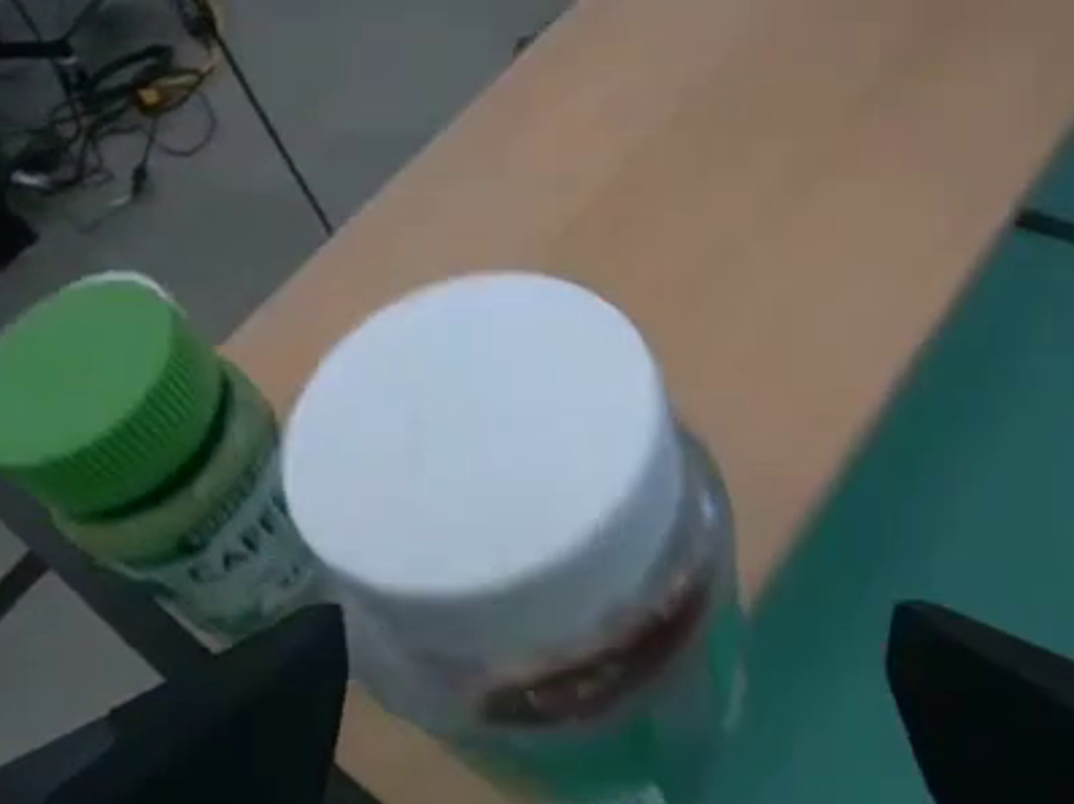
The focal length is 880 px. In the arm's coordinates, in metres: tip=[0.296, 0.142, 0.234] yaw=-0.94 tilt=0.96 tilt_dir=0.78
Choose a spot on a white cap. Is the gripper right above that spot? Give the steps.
White cap: pixel (484, 460)
Spot straight below the gripper: (634, 680)
Error right in the image ≈ -0.014 m
Error up in the image ≈ 0.018 m
Image right, in the arm's axes = (cos(yaw), sin(yaw)) = (cos(-0.94), sin(-0.94)) = (0.590, -0.808)
Image up, in the arm's axes = (-sin(yaw), cos(yaw)) = (0.808, 0.590)
Move = error right · image right + error up · image up = -0.014 · (0.590, -0.808) + 0.018 · (0.808, 0.590) = (0.006, 0.022) m
Goal = tip + move = (0.296, 0.142) + (0.006, 0.022) = (0.302, 0.164) m
Length of the move = √(0.006² + 0.022²) = 0.023 m
Lined up (within 0.02 m)? 0.023 ≥ 0.02, so no
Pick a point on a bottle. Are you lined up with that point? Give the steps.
Bottle: pixel (111, 416)
Spot straight below the gripper: (634, 680)
Error right in the image ≈ -0.086 m
Error up in the image ≈ 0.050 m
Image right, in the arm's axes = (cos(yaw), sin(yaw)) = (cos(-0.94), sin(-0.94)) = (0.590, -0.808)
Image up, in the arm's axes = (-sin(yaw), cos(yaw)) = (0.808, 0.590)
Move = error right · image right + error up · image up = -0.086 · (0.590, -0.808) + 0.050 · (0.808, 0.590) = (-0.010, 0.099) m
Goal = tip + move = (0.296, 0.142) + (-0.010, 0.099) = (0.286, 0.241) m
Length of the move = √((-0.010)² + 0.099²) = 0.100 m
Lined up (within 0.02 m)? 0.100 ≥ 0.02, so no
